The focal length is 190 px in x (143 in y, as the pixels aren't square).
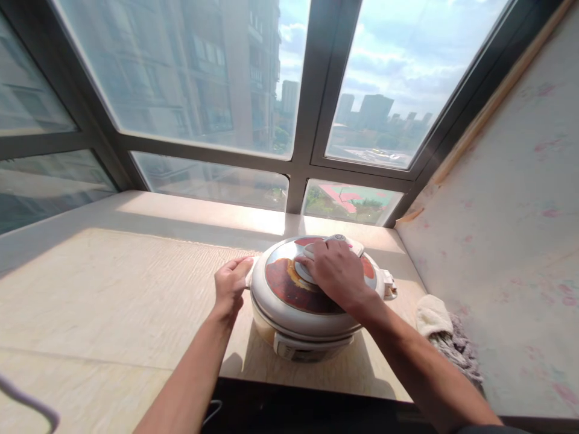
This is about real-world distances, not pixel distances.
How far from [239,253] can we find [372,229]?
61.3 cm

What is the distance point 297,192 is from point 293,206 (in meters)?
0.106

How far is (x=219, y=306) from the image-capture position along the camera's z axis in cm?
33.4

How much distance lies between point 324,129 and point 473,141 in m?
0.479

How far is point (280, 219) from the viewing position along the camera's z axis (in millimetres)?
897

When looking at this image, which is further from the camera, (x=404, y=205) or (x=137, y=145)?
(x=137, y=145)

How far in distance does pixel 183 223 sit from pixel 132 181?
1.579 feet

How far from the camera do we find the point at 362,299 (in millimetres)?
239

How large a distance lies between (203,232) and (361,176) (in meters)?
0.694

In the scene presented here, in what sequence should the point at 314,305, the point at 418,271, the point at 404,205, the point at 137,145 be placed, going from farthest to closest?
the point at 137,145 > the point at 404,205 > the point at 418,271 > the point at 314,305

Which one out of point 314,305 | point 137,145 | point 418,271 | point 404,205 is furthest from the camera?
point 137,145

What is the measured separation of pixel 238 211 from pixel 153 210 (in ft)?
1.141

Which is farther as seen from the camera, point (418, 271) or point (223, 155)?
point (223, 155)

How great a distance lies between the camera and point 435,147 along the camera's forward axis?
23.91 inches

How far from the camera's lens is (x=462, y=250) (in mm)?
464

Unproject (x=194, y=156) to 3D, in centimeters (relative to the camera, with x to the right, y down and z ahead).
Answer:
(-41.5, -36.2, 92.0)

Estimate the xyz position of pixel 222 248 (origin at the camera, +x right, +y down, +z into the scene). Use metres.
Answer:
(-0.237, 0.150, 0.720)

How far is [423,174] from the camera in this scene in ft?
2.232

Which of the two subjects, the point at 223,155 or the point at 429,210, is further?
the point at 223,155

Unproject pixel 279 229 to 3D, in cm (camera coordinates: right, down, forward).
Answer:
(-3.8, 6.8, 81.2)

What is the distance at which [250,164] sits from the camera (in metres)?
0.857

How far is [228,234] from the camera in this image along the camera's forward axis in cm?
77.0

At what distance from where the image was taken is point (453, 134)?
0.562 meters
